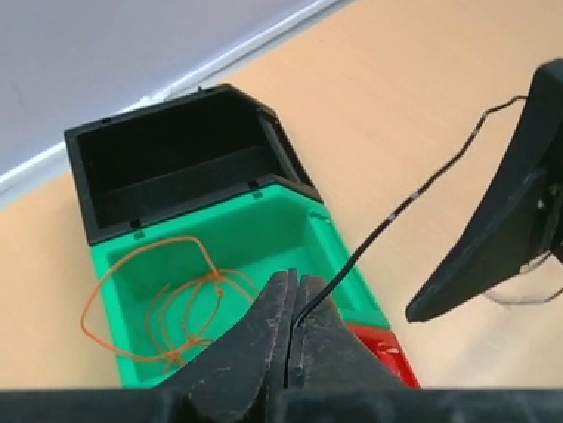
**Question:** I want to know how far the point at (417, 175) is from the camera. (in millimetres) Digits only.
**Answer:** 526

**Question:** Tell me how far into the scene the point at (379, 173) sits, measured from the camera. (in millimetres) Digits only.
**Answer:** 530

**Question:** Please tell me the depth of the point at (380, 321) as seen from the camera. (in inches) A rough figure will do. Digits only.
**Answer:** 16

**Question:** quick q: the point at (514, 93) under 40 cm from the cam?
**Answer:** no

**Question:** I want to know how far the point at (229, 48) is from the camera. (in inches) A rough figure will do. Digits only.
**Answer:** 25

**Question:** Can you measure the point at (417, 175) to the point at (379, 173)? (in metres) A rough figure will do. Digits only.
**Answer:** 0.04

